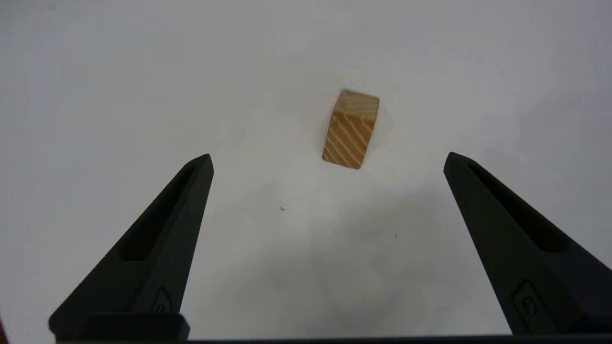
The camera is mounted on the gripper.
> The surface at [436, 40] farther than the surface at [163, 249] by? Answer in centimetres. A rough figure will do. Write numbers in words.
twelve centimetres
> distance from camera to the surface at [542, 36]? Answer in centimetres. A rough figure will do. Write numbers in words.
nineteen centimetres
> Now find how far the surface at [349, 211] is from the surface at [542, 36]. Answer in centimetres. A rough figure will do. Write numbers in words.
seventeen centimetres
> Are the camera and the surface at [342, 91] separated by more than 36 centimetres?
no
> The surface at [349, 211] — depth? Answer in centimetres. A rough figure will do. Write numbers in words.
nineteen centimetres
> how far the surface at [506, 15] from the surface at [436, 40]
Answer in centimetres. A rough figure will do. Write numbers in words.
five centimetres
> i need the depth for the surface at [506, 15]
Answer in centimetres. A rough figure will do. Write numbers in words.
twenty centimetres
